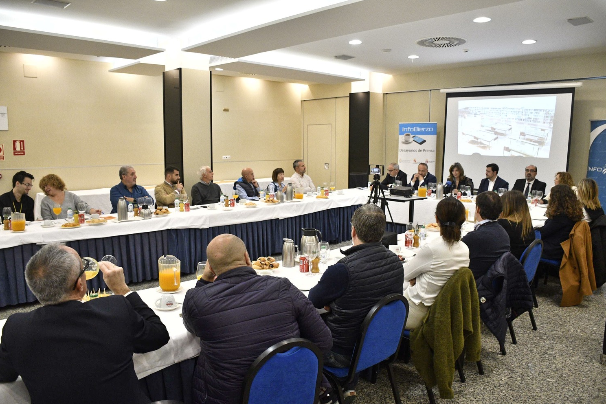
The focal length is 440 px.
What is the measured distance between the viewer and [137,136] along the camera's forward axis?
334 inches

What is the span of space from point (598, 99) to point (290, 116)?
252 inches

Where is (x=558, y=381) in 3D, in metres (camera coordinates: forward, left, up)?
(2.85, -1.66, -1.17)

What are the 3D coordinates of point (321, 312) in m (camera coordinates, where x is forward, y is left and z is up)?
(2.20, -0.09, -0.55)

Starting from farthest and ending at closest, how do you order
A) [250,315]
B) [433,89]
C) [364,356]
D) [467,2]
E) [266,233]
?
[433,89] → [266,233] → [467,2] → [364,356] → [250,315]

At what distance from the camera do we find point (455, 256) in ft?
8.17

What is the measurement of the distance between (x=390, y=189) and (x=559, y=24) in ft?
9.11

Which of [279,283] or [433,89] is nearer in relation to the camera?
[279,283]

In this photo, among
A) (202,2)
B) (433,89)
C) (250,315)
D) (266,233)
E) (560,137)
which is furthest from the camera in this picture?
(433,89)

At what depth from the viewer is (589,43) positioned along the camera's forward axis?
20.4ft

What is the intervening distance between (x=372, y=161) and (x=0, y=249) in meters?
7.22

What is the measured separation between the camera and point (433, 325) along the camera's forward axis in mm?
2401

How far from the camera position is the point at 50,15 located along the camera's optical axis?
5.05 meters

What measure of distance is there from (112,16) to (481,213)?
4.52 meters

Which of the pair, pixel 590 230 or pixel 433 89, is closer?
pixel 590 230

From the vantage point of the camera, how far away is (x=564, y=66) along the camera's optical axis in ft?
23.7

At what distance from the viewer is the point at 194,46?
224 inches

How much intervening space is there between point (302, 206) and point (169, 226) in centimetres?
180

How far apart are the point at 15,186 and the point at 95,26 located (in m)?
2.24

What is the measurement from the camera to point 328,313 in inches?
86.9

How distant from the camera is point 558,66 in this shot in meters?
7.28

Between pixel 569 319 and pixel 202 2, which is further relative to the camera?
pixel 202 2

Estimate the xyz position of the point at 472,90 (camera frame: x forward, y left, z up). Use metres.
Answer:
(8.09, -3.11, 2.04)
